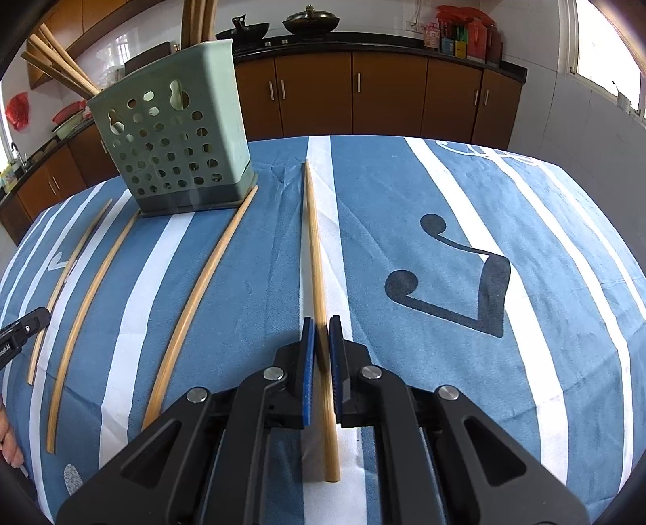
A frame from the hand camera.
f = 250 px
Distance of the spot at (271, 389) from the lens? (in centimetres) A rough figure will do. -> 7 centimetres.
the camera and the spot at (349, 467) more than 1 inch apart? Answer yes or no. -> Yes.
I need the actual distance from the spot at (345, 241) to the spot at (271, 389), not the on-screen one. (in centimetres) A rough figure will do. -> 12 centimetres.
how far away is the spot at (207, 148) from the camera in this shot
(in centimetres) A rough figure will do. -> 16 centimetres.
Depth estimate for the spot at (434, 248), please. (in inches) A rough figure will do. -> 7 inches.
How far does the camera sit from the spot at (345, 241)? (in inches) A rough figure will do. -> 7 inches.
